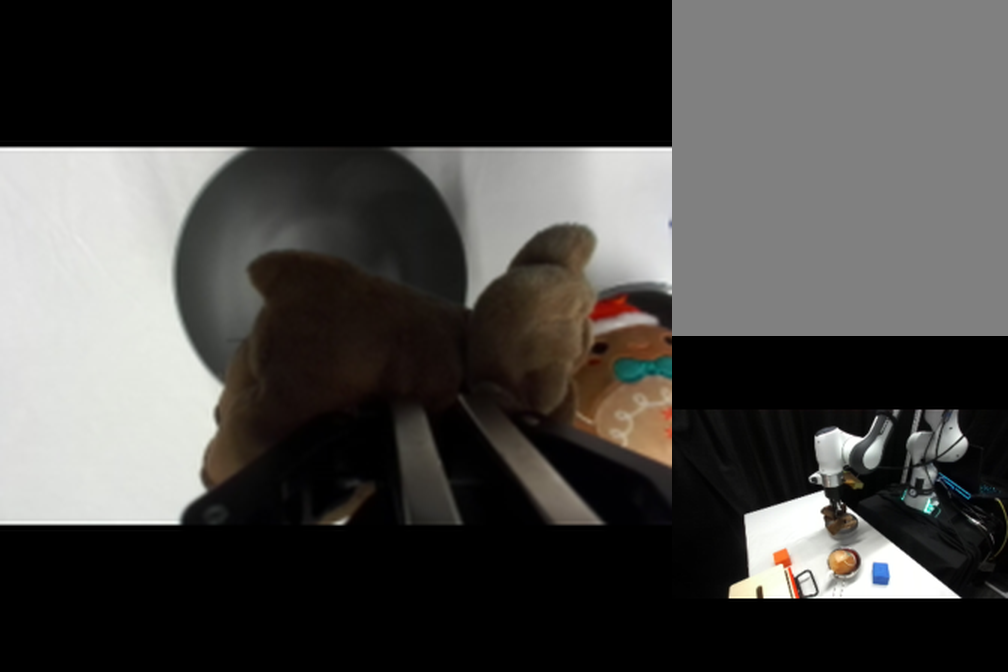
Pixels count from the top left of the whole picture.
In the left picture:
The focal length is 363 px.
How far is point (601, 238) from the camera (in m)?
0.270
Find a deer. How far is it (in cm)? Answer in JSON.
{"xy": [352, 352], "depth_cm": 12.0}
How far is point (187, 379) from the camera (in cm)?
29.6
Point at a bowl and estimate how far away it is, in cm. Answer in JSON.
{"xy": [301, 226], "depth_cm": 26.1}
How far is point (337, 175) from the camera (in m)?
0.242
